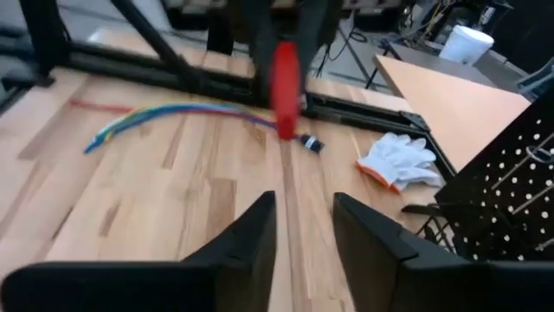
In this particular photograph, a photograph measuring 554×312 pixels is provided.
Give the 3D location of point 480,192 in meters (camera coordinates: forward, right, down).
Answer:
(0.390, 0.283, 0.047)

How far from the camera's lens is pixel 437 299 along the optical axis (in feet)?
0.151

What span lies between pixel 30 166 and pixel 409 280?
42.1cm

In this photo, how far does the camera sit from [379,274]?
0.218 ft

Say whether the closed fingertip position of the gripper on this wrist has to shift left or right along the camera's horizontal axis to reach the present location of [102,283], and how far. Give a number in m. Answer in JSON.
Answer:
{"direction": "left", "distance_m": 0.033}

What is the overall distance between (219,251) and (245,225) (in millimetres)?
14

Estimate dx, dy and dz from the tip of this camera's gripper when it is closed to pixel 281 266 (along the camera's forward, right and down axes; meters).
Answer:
(0.218, -0.008, 0.107)

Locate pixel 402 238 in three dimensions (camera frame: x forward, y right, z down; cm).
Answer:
(6.8, 3.0, 1.9)

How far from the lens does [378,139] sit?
0.577 meters

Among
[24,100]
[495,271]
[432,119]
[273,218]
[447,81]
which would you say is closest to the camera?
[495,271]

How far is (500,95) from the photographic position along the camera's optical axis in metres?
1.047

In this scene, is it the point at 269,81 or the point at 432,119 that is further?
the point at 432,119

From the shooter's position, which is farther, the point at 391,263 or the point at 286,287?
the point at 286,287

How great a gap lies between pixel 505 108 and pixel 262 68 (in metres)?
1.123

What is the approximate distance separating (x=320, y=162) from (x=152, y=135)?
10.59 inches

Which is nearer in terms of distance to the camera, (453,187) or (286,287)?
(286,287)

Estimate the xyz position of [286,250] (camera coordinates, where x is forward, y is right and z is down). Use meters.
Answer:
(0.344, 0.008, 0.111)

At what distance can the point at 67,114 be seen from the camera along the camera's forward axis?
398mm

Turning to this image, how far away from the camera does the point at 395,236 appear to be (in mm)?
69

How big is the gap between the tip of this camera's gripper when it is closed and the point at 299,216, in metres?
0.284

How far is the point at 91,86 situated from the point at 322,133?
40.5 centimetres

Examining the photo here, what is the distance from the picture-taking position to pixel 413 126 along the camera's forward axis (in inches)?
24.53

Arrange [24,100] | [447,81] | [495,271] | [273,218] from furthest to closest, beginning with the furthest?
[447,81] → [24,100] → [273,218] → [495,271]

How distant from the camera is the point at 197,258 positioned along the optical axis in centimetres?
6.0

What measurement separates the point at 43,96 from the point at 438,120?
842 millimetres

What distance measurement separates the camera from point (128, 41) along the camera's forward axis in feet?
1.851

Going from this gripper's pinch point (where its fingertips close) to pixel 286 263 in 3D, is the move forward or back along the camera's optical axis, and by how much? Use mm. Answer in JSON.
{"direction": "forward", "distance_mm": 223}
